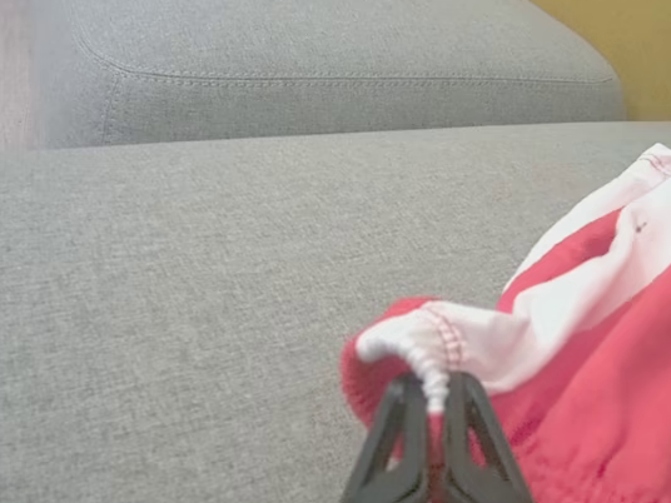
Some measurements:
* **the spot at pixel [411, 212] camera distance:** 0.269 m
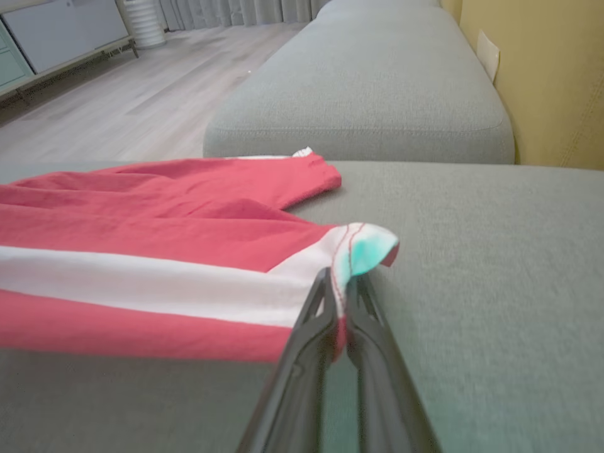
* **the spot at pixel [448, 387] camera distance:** 0.151 m
